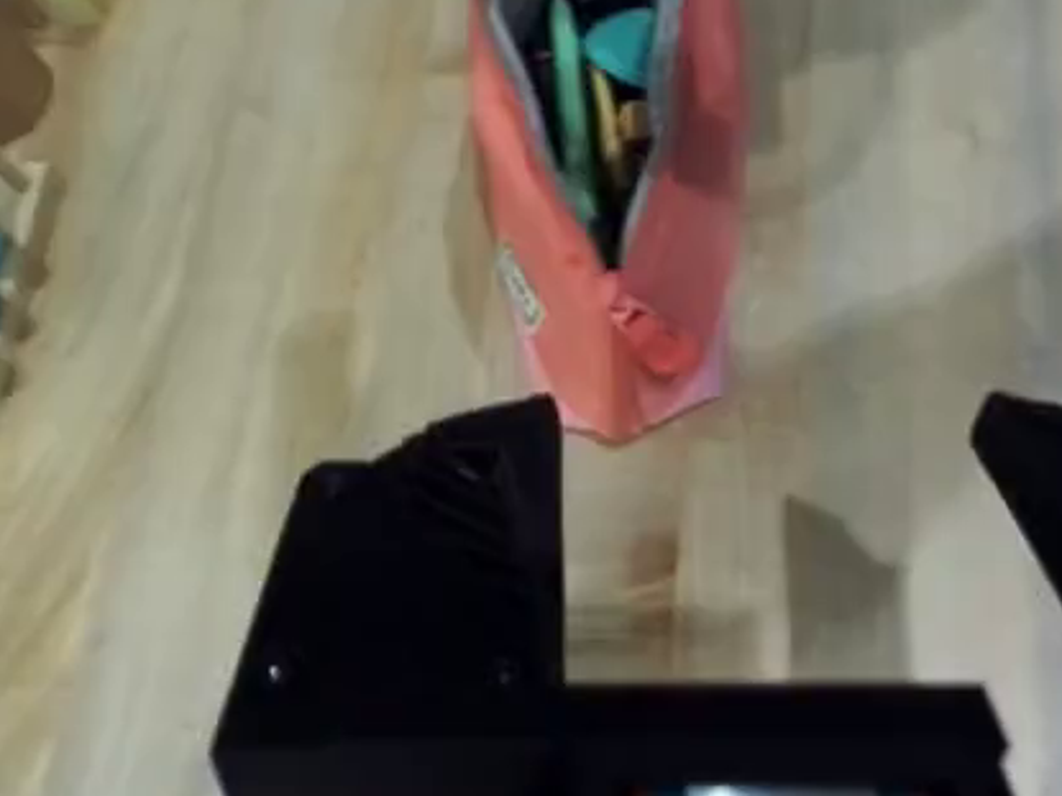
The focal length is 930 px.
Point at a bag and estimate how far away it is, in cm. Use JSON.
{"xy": [620, 290], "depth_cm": 30.7}
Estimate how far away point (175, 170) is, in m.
0.432
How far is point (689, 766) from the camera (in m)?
0.100
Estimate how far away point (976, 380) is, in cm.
39.0
